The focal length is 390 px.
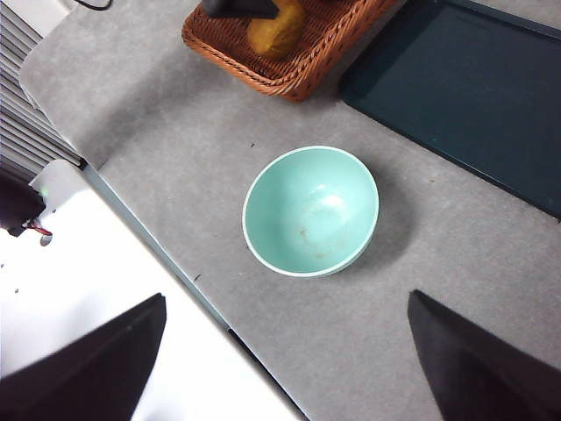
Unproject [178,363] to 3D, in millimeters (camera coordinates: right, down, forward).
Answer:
(-104, 147, 379)

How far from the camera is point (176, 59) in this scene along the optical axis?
1.806ft

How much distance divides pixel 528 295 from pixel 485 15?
0.285 meters

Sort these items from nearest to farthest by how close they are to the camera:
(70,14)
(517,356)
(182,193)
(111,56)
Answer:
(517,356) → (182,193) → (111,56) → (70,14)

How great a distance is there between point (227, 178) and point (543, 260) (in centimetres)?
30.9

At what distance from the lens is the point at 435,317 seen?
4.02 inches

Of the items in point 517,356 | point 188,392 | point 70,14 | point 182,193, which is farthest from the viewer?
point 70,14

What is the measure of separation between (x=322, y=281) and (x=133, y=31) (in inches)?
19.51

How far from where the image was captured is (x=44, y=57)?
2.166 feet

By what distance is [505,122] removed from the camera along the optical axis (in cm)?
36.0

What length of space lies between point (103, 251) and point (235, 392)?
9.01 inches

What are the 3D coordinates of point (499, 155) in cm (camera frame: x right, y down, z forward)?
(18.7, -4.7, 35.1)

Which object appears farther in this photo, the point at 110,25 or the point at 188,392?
the point at 110,25

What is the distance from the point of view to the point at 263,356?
35.6 centimetres

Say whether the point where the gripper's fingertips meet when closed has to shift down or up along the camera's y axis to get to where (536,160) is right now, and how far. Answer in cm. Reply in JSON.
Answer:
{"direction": "up", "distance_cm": 7.2}

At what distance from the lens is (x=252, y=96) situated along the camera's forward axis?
0.479 meters

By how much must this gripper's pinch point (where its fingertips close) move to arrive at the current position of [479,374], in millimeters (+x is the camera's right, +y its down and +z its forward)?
(40, 6, -39)

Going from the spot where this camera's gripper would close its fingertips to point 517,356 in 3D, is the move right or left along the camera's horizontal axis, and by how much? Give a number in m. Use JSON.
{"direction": "right", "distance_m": 0.047}

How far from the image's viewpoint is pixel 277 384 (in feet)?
1.148

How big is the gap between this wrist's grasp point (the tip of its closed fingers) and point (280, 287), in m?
0.258

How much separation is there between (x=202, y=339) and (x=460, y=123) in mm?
320

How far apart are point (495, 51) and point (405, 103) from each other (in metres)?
0.098

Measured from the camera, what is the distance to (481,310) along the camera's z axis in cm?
31.3

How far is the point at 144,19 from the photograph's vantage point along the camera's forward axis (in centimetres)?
61.0

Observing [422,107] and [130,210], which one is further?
[130,210]

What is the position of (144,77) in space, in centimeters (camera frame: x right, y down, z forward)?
(-20.1, -18.5, 55.8)

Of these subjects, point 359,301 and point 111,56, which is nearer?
point 359,301
